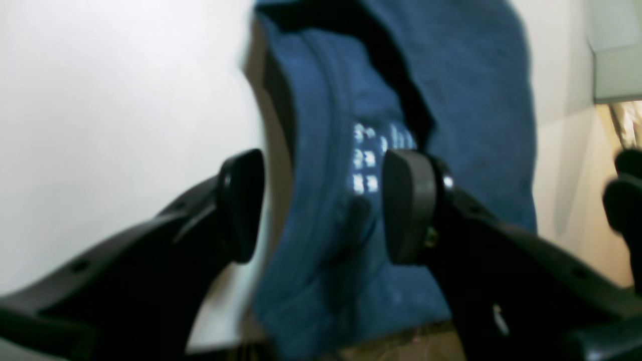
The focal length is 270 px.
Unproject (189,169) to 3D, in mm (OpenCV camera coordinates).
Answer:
(-62, -6, 123)

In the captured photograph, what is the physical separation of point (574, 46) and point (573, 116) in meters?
0.12

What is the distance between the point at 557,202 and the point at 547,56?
23.2 centimetres

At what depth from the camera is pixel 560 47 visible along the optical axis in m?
0.43

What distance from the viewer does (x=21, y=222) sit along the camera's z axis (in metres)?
0.10

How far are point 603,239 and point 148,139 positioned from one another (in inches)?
33.28

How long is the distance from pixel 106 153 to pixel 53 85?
0.03m

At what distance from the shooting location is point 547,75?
1.330 feet

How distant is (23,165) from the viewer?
97mm

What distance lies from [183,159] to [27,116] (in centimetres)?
5.3

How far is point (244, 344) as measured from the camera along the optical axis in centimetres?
13.9

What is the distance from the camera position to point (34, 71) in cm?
9.8

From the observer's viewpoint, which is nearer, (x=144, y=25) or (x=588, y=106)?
(x=144, y=25)

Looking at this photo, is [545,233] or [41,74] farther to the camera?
[545,233]

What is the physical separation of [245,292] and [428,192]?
0.348ft

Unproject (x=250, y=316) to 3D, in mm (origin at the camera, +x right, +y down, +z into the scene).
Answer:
(-39, 68, 140)

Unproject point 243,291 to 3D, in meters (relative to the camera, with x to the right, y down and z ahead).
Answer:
(-0.042, 0.055, 0.138)

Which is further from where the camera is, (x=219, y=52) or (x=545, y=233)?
(x=545, y=233)

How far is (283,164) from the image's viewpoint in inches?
5.69

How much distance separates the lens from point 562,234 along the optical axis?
462mm

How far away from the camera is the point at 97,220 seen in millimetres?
107
